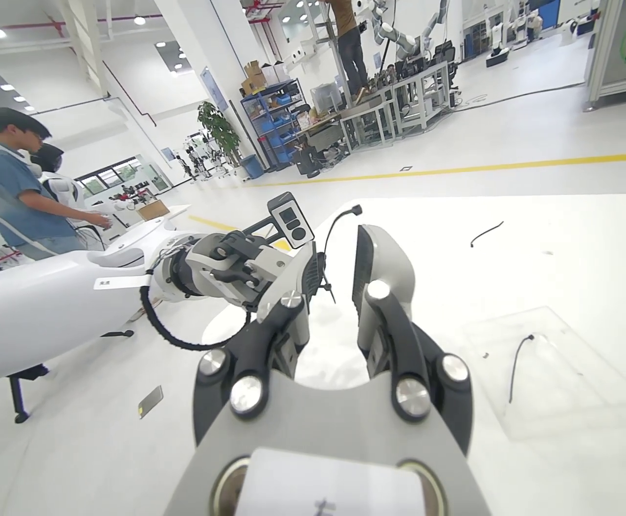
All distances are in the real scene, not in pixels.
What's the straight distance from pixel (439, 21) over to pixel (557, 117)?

About 99.8 inches, straight-line.

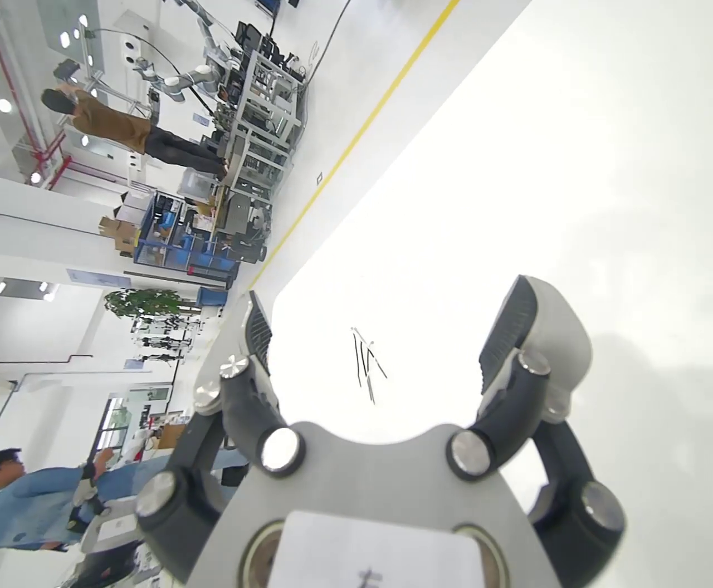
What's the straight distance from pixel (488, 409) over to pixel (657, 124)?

About 10.9 inches, straight-line.

